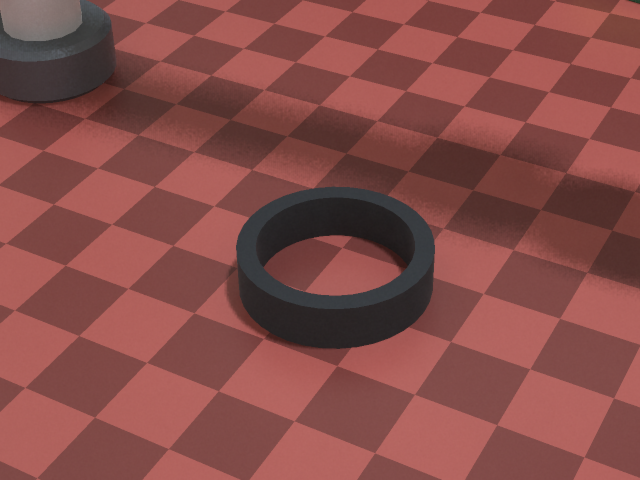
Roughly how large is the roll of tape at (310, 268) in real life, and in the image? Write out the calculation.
Real size ≈ 9.1 cm
Endpoints: (238, 268), (433, 268)
Apparent size = 433 - 238 = 195 px
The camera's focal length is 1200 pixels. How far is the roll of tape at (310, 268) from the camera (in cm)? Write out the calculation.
Depth = focal length * real size / apparent size = 1200 * 9.1 / 195 = 56.0 cm
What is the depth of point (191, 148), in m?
0.686
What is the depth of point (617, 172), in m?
0.660
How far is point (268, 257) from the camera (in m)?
0.603
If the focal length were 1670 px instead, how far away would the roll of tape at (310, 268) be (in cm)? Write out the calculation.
Depth = focal length * real size / apparent size = 1670 * 9.1 / 195 = 77.9 cm
